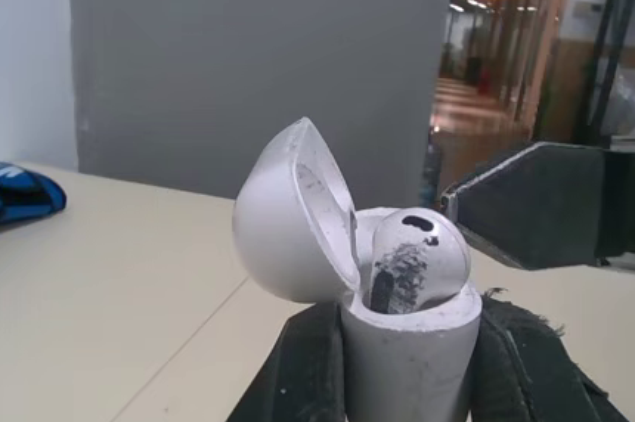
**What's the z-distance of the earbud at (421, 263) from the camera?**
~8.2 centimeters

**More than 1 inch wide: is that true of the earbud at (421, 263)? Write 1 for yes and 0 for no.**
0

